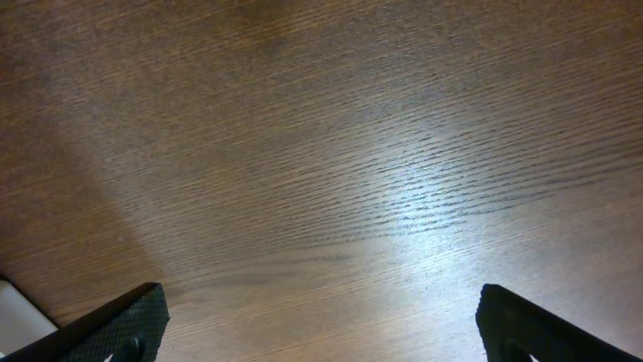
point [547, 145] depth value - 7.0 in
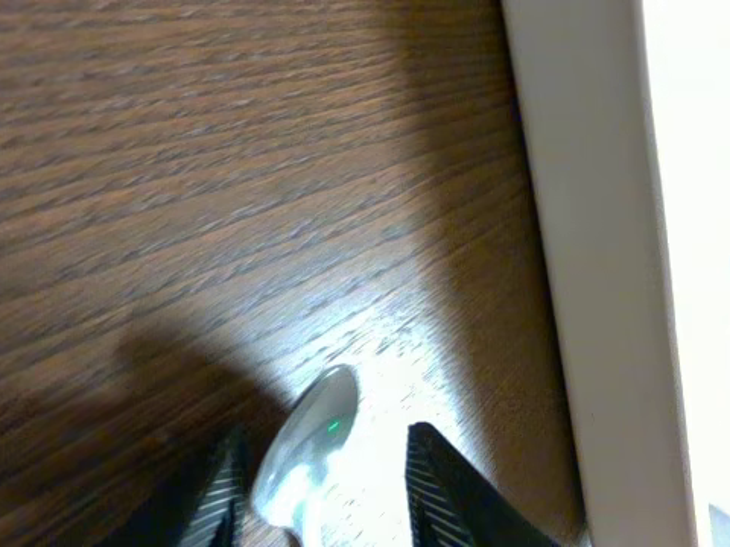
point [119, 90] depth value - 3.2 in
